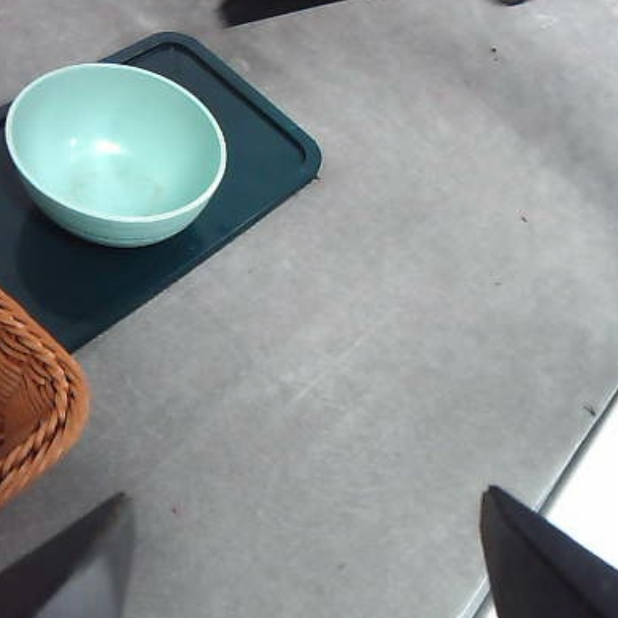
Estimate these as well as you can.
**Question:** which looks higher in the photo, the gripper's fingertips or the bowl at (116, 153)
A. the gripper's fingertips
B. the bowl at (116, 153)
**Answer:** B. the bowl at (116, 153)

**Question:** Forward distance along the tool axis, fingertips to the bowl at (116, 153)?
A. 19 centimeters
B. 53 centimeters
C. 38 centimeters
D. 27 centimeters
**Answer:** C. 38 centimeters

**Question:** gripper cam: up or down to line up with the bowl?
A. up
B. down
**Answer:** A. up

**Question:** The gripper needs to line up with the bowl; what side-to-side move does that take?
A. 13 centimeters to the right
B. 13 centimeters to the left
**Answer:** B. 13 centimeters to the left

